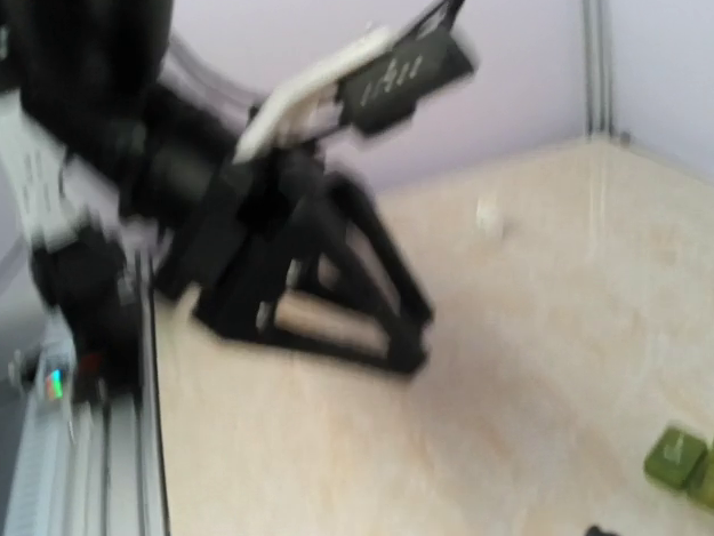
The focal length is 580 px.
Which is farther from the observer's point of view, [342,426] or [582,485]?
[342,426]

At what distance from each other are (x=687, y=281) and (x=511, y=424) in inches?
9.40

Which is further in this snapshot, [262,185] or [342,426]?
[342,426]

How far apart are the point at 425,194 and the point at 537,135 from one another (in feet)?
0.962

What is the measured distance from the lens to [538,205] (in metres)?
0.660

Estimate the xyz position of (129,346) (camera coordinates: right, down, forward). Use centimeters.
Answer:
(-22.2, 7.7, 54.3)

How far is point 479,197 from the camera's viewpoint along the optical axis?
27.58 inches

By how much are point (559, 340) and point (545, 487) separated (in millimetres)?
148

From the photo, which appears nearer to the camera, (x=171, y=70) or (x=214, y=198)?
(x=214, y=198)

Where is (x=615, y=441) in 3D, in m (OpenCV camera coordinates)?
(0.174, 0.117, 0.365)

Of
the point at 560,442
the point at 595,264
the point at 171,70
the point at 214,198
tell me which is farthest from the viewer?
the point at 171,70

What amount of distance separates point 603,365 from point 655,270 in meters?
0.148

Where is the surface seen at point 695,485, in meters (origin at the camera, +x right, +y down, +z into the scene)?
(0.206, 0.132, 0.314)

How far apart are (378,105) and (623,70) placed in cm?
79.0

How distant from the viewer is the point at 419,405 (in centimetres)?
42.8

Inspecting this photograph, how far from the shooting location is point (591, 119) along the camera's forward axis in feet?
3.025

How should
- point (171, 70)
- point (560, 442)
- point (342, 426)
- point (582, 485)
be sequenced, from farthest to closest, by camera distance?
point (171, 70) > point (342, 426) > point (560, 442) > point (582, 485)

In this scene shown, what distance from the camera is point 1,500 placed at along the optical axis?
1.294 feet

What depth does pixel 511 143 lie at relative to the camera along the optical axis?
896 mm

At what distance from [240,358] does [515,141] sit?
599 mm

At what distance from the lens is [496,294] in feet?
1.735

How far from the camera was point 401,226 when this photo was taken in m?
0.669

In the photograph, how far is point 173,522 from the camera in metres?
0.364
